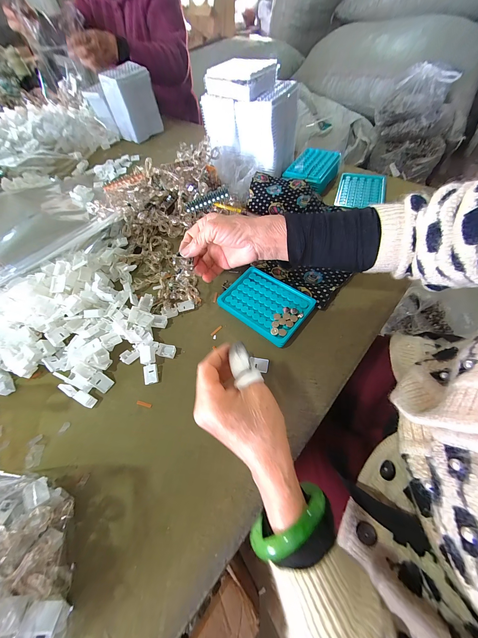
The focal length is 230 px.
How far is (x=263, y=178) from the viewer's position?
1.615ft

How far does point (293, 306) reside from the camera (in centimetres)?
36.1

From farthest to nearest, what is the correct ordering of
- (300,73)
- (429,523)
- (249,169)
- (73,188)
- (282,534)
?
(300,73) → (73,188) → (249,169) → (429,523) → (282,534)

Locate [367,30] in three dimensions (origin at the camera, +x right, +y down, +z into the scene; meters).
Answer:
(0.830, -1.868, 1.471)

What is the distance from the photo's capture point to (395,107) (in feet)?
3.82

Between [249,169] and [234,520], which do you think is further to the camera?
[249,169]

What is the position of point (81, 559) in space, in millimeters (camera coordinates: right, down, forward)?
(-162, 247, 234)

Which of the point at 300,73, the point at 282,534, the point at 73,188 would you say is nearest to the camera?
the point at 282,534

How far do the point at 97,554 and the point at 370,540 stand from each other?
296mm

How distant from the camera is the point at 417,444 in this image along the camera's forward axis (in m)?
0.23

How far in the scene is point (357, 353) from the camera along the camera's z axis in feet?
1.07

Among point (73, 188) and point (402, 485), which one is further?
point (73, 188)

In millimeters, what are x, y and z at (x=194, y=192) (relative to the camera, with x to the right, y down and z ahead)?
(-97, -277, 499)

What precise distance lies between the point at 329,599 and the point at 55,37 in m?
1.50

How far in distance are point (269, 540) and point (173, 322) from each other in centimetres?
29.6

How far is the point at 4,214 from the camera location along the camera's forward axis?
54.6 centimetres

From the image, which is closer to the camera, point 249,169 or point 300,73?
point 249,169

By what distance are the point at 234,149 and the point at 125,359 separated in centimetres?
54.2

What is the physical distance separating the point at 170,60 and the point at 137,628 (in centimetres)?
144.0

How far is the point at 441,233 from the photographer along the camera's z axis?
0.798ft

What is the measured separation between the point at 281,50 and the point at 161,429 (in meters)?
2.51

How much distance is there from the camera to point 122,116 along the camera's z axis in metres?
0.75

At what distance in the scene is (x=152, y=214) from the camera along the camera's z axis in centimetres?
48.5
